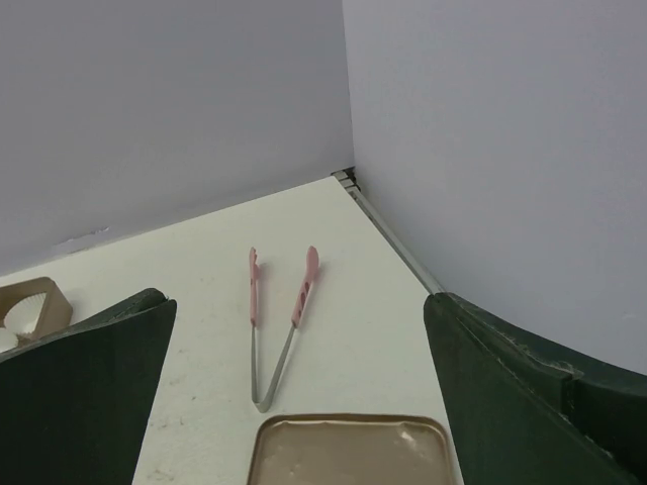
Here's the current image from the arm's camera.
- point (540, 357) z-depth: 8.9 cm
- Euclidean point (540, 357)–point (509, 396): 1.1 cm
- camera range gap point (280, 154) over point (509, 396): 69.5 cm
- point (242, 47) depth value: 65.9 cm
